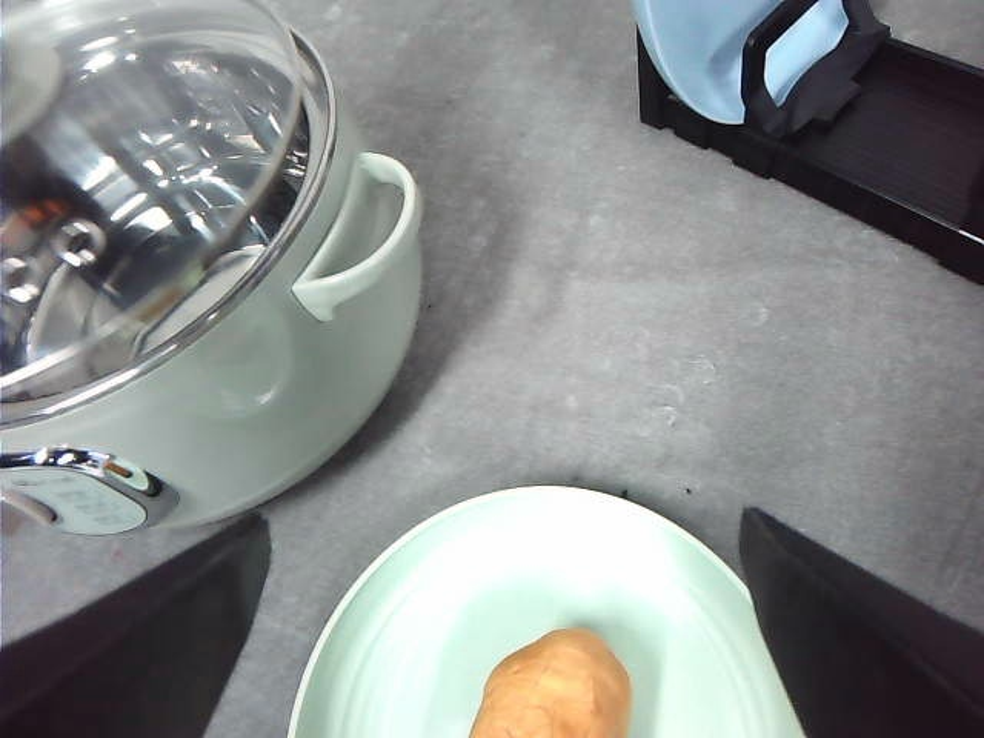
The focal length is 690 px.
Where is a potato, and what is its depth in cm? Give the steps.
Position in the image: (561, 688)
Edge pixels: (486, 683), (629, 683)
Size in the image = 629 − 486 = 143 px
True size ≈ 5.2 cm
Depth = focal length × true size / size in the image = 690 × 5.2 / 143 = 25.1 cm
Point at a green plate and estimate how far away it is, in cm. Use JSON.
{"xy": [514, 565], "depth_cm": 31.3}
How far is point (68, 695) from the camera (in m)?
0.073
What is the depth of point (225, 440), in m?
0.287
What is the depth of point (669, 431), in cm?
33.6
